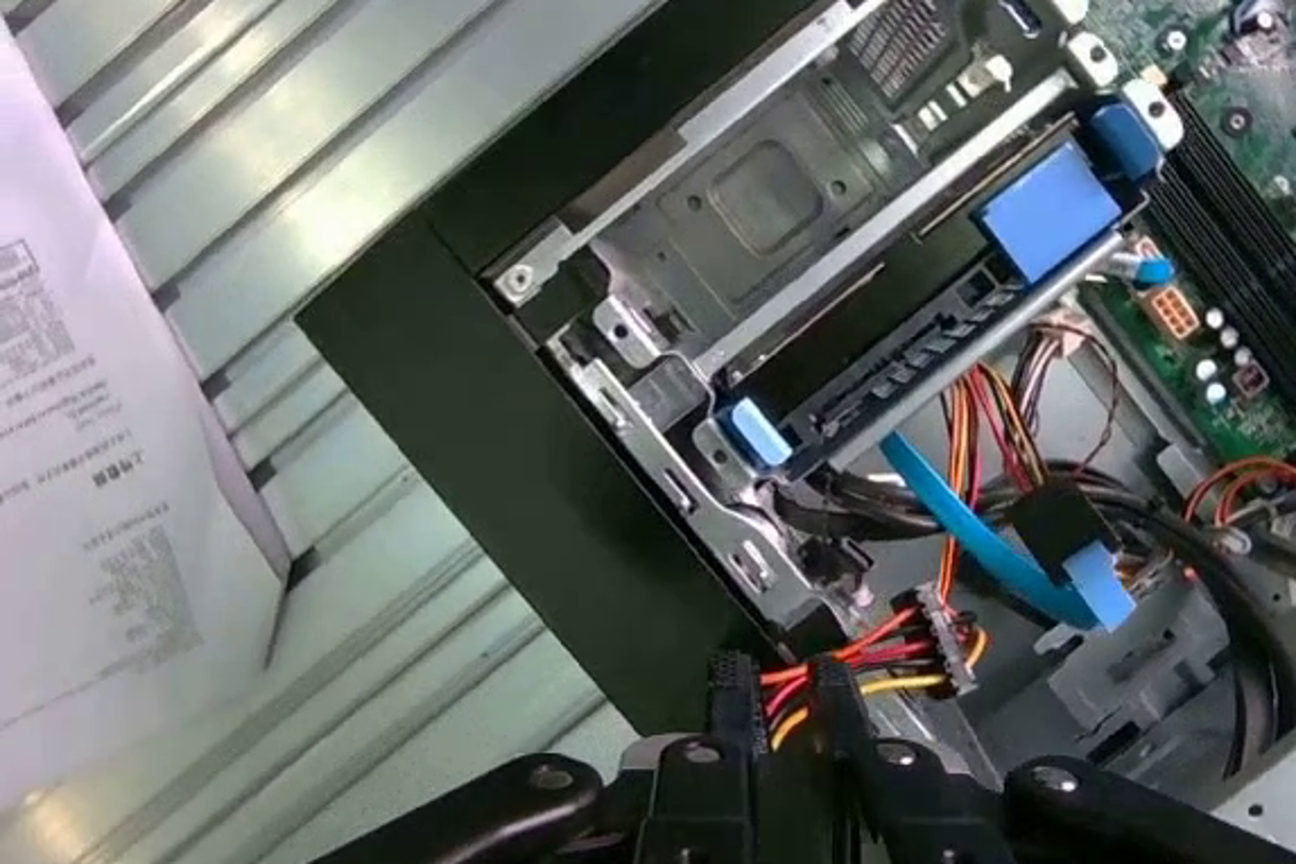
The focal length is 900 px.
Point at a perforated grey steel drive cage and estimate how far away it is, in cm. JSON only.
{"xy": [770, 216], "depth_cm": 35.0}
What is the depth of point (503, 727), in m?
0.366
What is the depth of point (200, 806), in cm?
36.8
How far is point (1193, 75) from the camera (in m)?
0.333
